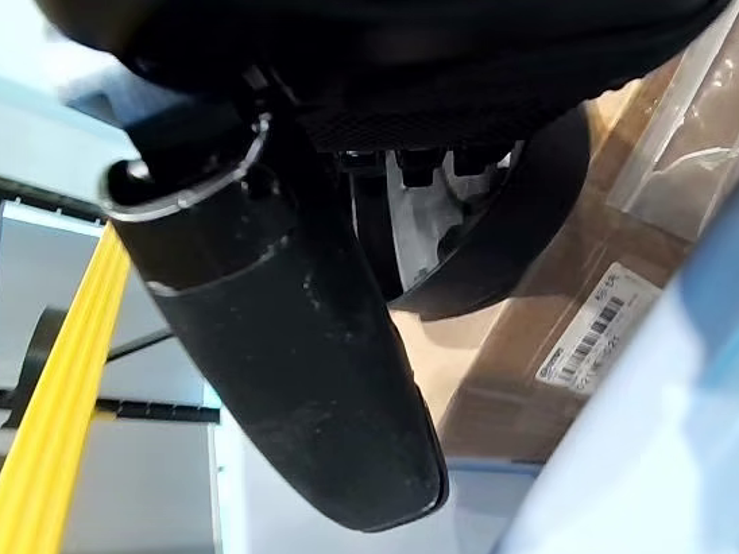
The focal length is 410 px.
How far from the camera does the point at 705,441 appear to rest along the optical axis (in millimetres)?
63

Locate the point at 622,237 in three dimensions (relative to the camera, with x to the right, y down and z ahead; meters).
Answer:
(0.120, -0.018, 0.190)

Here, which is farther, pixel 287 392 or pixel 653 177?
pixel 653 177

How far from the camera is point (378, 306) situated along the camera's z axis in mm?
65

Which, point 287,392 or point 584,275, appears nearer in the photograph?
point 287,392

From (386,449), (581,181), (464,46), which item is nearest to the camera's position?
(464,46)

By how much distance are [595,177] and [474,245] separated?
61 millimetres

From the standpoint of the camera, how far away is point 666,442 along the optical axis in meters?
0.068

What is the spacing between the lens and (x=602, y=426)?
0.078 m

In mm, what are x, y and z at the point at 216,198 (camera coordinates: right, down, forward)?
(-18, -9, 49)

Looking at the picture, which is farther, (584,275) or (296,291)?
(584,275)

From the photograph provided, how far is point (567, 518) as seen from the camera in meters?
0.078

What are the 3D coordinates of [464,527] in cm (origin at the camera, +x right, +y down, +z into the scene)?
(4.7, 12.5, 19.7)

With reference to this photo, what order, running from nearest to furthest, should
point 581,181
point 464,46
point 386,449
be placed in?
1. point 464,46
2. point 386,449
3. point 581,181

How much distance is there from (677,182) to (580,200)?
54 mm

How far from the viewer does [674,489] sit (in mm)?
65

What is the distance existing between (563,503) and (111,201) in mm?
94

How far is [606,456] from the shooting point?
0.075 meters

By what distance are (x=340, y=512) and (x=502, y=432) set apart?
15.8cm

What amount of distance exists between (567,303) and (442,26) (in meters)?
0.176

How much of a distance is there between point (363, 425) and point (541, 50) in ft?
0.199

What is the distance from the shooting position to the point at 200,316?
0.055 meters

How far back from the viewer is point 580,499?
0.077m
